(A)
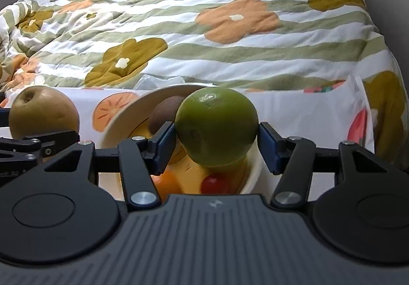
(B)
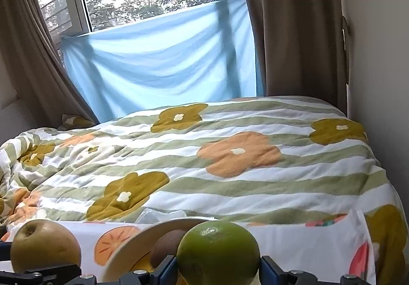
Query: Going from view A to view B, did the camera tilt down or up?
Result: up
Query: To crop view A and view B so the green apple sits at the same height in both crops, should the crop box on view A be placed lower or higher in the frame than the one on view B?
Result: higher
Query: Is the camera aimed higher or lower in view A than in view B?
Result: lower
